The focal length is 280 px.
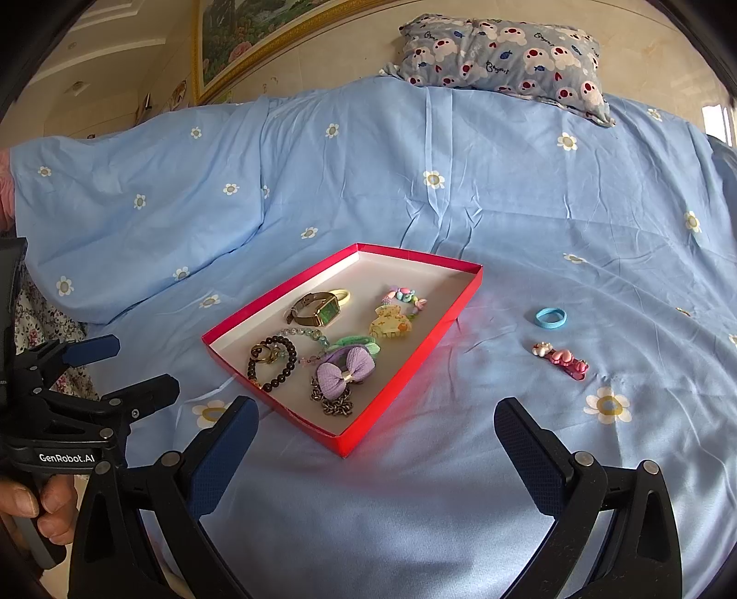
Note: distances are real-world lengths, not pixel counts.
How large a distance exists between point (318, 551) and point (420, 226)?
55.0 cm

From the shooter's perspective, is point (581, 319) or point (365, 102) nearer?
point (581, 319)

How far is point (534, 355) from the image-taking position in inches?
9.08

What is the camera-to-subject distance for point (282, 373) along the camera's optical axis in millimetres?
242

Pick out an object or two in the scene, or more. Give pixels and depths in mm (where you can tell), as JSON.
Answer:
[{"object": "pillow", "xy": [502, 46]}, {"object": "blue ring", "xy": [551, 318]}, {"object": "watch", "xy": [318, 311], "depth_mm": 302}, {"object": "dark bead bracelet", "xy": [272, 362]}, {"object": "chain", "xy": [334, 403]}, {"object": "yellow clip", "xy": [389, 323], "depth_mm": 273}]

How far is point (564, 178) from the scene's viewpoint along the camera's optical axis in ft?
1.402

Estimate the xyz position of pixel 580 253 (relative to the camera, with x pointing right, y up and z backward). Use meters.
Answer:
(0.353, 0.107, -0.383)

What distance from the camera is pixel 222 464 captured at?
72mm

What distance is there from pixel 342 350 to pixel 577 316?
0.258m

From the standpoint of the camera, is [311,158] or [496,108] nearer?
[496,108]

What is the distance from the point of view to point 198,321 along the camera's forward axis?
0.404 m

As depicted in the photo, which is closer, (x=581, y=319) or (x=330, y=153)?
(x=581, y=319)

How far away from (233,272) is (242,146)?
1.708 feet

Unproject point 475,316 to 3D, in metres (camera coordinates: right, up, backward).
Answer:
(0.112, 0.000, -0.300)

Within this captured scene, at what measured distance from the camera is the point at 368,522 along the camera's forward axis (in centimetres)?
12.5

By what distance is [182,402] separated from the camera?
0.734ft

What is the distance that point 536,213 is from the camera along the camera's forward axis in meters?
0.458

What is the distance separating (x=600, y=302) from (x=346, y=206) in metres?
0.567
